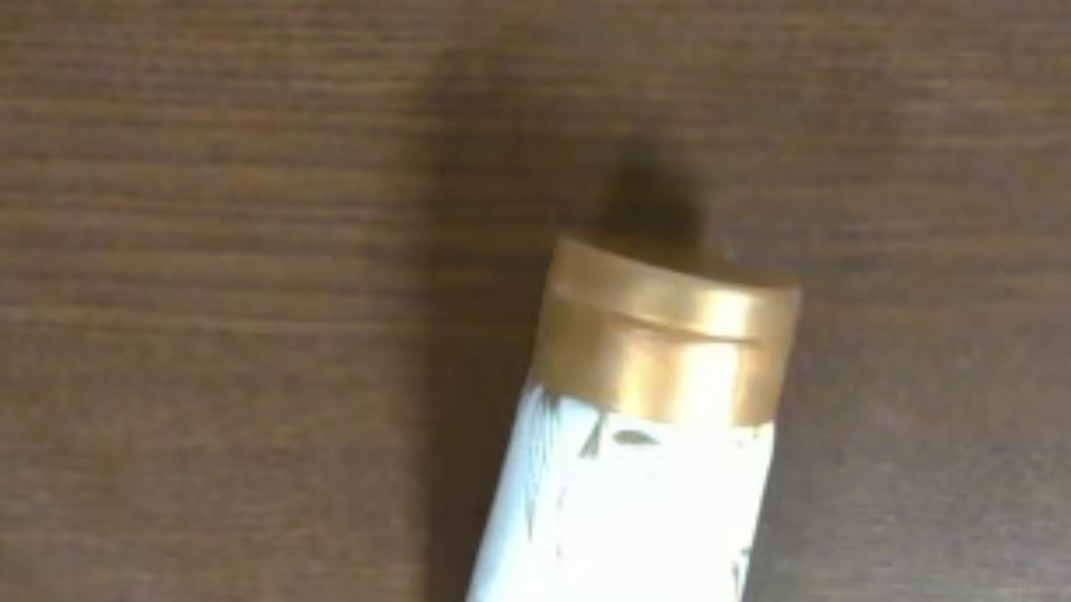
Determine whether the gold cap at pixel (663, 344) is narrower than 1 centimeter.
no
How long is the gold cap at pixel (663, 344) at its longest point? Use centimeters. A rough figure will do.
4 centimeters
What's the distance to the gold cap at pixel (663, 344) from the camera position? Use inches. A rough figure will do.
8 inches
